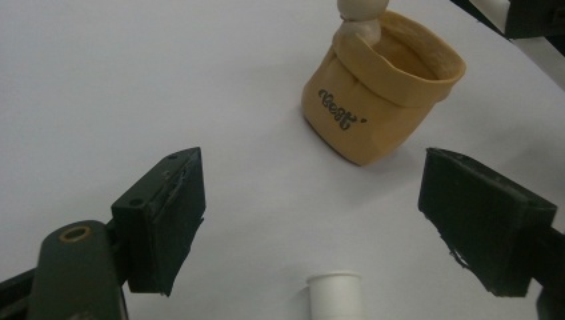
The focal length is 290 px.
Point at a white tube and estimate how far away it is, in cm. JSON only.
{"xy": [333, 292], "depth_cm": 12.7}
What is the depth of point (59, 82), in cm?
19.2
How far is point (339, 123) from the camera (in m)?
0.189
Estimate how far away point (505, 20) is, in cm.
17.9
